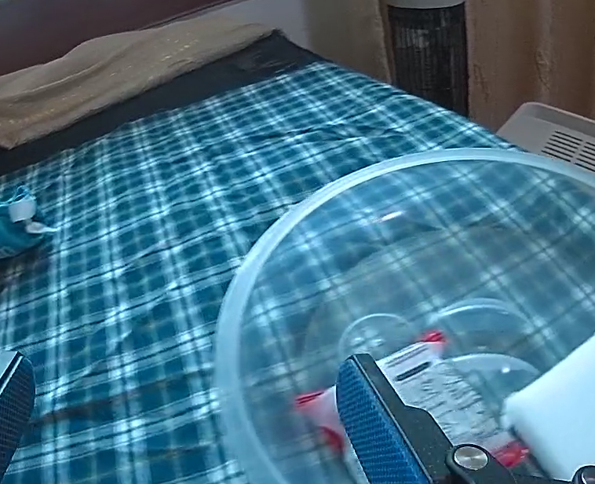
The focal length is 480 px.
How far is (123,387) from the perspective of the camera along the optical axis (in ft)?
0.707

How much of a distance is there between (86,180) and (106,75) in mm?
192

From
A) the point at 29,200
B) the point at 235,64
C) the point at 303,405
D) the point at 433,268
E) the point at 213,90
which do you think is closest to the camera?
the point at 303,405

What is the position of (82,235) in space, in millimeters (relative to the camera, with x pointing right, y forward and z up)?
(-150, 316, 4)

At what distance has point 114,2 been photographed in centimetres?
51.4

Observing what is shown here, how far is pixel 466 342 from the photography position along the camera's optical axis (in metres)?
0.209

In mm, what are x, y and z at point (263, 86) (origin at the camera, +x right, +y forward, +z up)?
(-30, 463, 153)

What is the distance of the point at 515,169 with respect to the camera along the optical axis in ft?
0.950

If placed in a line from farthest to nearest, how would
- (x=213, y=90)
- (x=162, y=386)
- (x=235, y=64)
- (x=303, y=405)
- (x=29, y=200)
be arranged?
(x=235, y=64) > (x=213, y=90) > (x=29, y=200) > (x=162, y=386) > (x=303, y=405)

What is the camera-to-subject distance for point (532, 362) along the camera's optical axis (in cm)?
19.5

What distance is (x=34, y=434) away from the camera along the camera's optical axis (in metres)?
0.196

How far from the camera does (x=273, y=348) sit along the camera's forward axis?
22.4 cm

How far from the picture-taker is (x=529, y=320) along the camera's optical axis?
21.2 cm

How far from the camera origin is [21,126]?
463mm

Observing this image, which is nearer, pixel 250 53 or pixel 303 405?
pixel 303 405

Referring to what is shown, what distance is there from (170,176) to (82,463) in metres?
0.231

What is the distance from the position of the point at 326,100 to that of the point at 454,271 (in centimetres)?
22.3

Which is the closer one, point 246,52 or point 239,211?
point 239,211

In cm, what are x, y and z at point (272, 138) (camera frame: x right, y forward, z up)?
(-1.8, 37.6, 8.1)

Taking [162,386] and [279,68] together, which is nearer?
[162,386]

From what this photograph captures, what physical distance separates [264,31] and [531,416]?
1.820 feet

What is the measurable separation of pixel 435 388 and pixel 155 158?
30.0 centimetres

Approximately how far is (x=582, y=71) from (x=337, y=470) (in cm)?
102.0
